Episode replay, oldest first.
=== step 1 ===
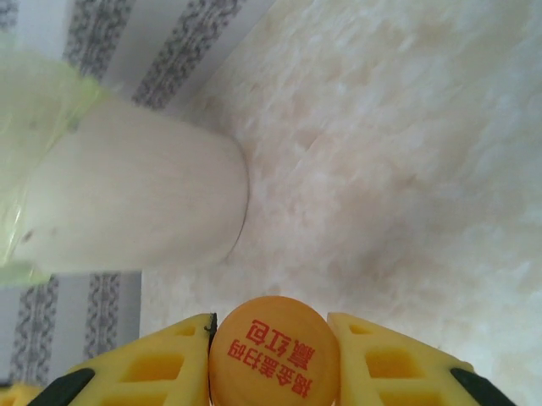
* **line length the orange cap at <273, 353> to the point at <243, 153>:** 0.449m
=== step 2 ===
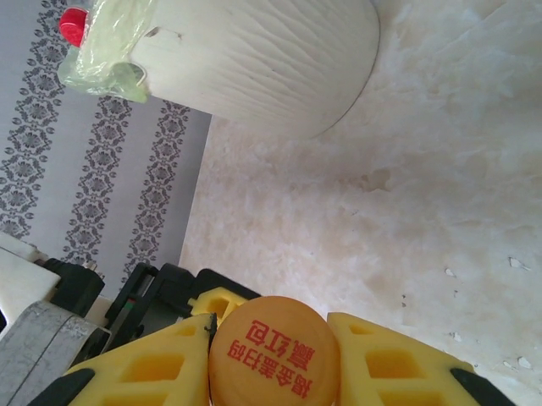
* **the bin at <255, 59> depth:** 0.339m
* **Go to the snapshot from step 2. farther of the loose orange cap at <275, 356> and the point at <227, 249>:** the point at <227, 249>
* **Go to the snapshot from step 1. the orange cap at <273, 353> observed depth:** 0.077m
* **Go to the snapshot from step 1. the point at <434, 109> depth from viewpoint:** 0.277m
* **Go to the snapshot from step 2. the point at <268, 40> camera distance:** 0.330m
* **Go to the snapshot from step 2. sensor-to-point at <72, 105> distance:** 0.693m
